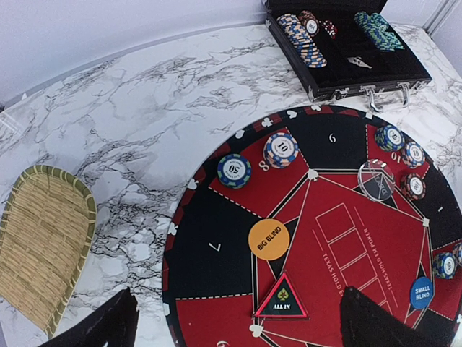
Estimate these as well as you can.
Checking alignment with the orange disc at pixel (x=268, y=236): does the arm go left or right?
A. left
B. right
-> B
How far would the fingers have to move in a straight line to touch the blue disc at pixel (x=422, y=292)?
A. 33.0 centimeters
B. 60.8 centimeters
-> A
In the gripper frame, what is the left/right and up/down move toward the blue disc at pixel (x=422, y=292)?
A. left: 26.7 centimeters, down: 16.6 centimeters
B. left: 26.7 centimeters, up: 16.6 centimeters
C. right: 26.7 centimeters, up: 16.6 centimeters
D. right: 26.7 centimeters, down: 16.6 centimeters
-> D
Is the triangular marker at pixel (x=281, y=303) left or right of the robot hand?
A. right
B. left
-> A
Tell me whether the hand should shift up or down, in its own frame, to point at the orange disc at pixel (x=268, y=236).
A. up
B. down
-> B
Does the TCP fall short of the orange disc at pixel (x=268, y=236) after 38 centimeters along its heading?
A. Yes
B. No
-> B
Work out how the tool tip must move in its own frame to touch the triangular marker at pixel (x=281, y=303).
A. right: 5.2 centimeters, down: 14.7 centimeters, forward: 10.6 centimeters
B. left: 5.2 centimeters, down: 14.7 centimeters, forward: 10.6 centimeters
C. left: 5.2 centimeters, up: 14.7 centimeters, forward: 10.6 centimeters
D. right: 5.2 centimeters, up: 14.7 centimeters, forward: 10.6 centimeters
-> A
